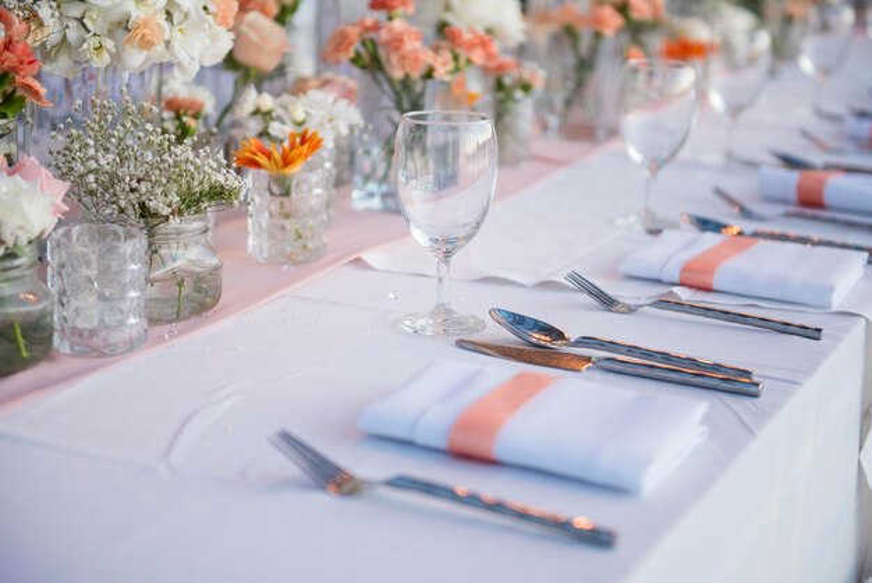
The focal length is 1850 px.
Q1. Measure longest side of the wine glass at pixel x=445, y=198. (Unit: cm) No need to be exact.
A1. 15 cm.

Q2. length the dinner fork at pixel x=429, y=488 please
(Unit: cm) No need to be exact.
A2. 20 cm.

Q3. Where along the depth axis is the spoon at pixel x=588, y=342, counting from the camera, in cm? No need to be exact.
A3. 128 cm.

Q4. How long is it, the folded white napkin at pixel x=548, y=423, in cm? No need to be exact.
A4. 20 cm.

